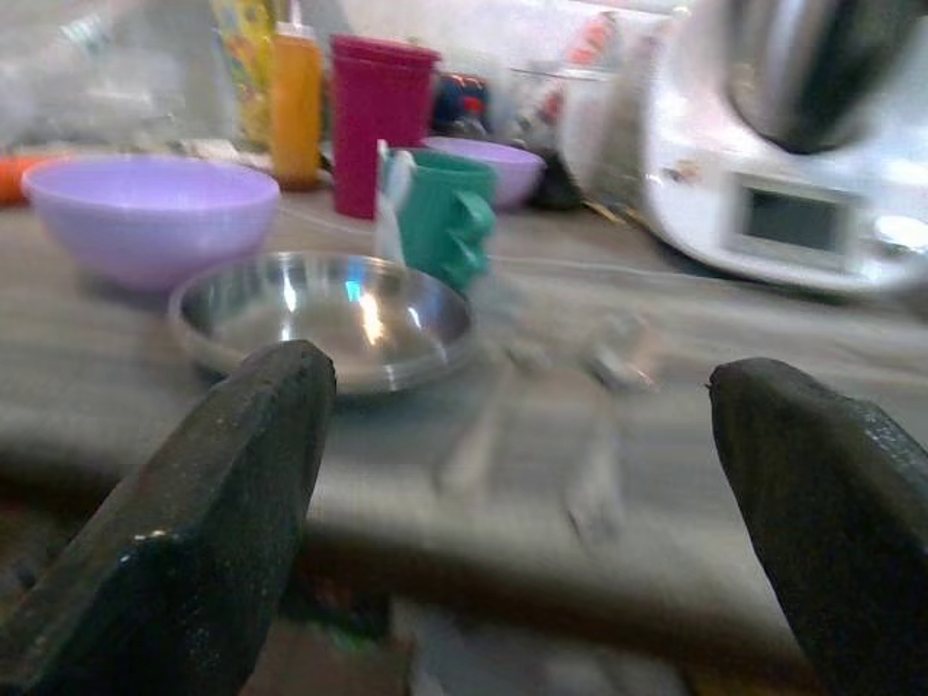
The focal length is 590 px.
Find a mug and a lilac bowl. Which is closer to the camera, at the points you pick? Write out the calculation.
Mug: at (445, 218), depth ≈ 35.6 cm
Lilac bowl: at (147, 221), depth ≈ 30.0 cm
Comparison: 30.0 < 35.6
Closer: lilac bowl
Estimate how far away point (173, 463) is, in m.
0.07
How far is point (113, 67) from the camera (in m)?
0.65
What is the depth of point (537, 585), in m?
0.21
